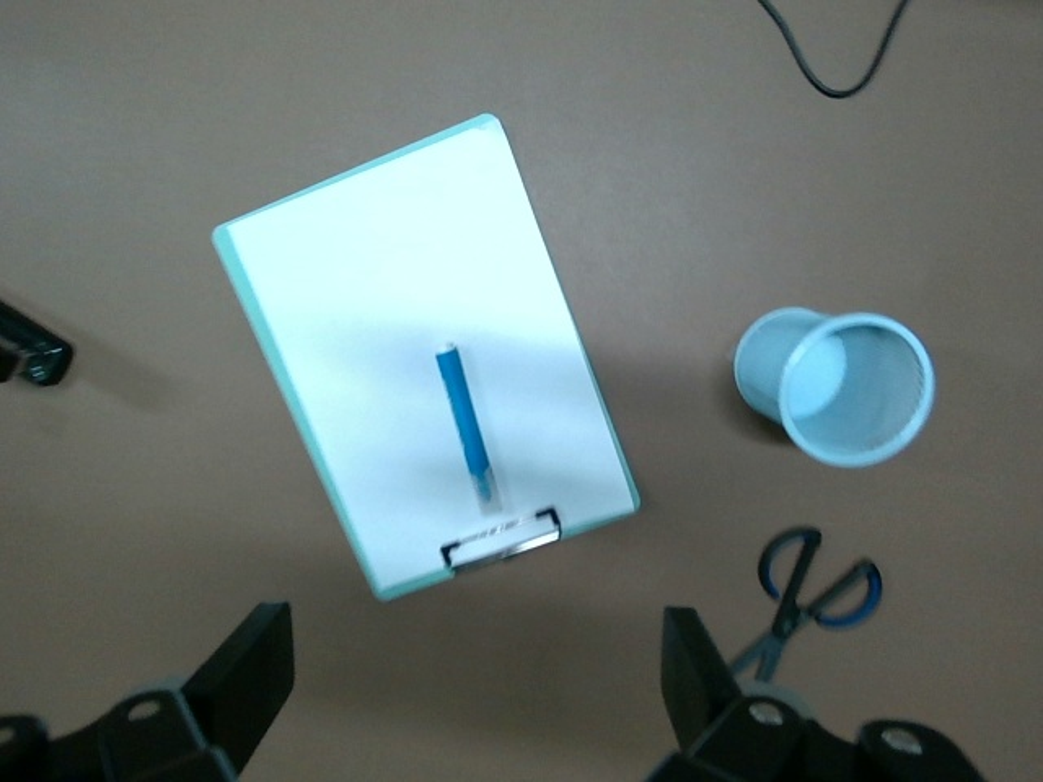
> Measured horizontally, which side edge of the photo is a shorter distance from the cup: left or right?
Right
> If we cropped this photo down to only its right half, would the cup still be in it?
Yes
